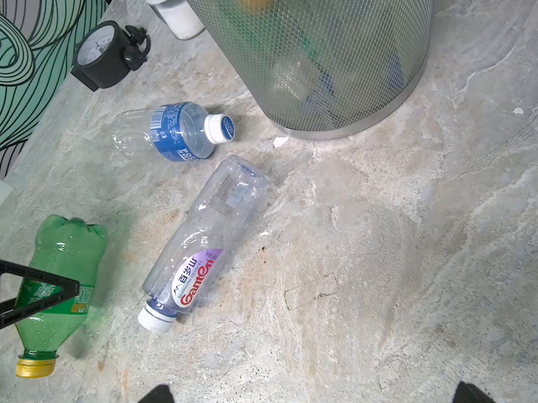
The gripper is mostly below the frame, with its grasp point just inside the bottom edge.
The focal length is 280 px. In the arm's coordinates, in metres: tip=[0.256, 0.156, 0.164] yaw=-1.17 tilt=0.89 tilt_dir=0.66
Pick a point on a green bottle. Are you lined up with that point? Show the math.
Green bottle: at (70, 242)
Where the gripper would land if lowered straight down: (365, 375)
Error right in the picture: about -0.317 m
Error up in the picture: about 0.129 m
Picture right, in the arm's axes = (cos(yaw), sin(yaw)) = (cos(-1.17), sin(-1.17)) = (0.390, -0.921)
Picture up, in the arm's axes = (-sin(yaw), cos(yaw)) = (0.921, 0.390)
Move = error right * picture right + error up * picture up = -0.317 * (0.390, -0.921) + 0.129 * (0.921, 0.390) = (-0.005, 0.342) m
New position = tip + move = (0.256, 0.156) + (-0.005, 0.342) = (0.251, 0.498) m
Length of the move = sqrt((-0.005)^2 + 0.342^2) = 0.342 m
Lined up (within 0.02 m)? 0.342 >= 0.02, so no
